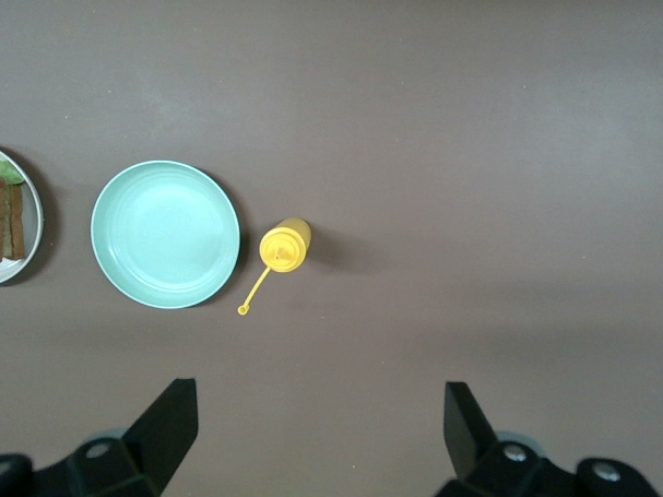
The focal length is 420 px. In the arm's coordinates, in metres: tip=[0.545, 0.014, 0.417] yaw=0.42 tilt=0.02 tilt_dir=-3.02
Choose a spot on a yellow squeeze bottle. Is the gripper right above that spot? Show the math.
Yellow squeeze bottle: at (285, 245)
Going straight down, the gripper lands at: (347, 246)
Error right in the image: about -0.060 m
Error up in the image: about 0.022 m
Image right, in the arm's axes = (cos(yaw), sin(yaw)) = (cos(0.42), sin(0.42)) = (0.913, 0.408)
Image up, in the arm's axes = (-sin(yaw), cos(yaw)) = (-0.408, 0.913)
Move = error right * image right + error up * image up = -0.060 * (0.913, 0.408) + 0.022 * (-0.408, 0.913) = (-0.064, -0.004) m
Target = tip + move = (0.545, 0.014) + (-0.064, -0.004) = (0.481, 0.010) m
Length of the move = sqrt((-0.064)^2 + (-0.004)^2) = 0.064 m
Lined up (within 0.02 m)? 0.064 >= 0.02, so no
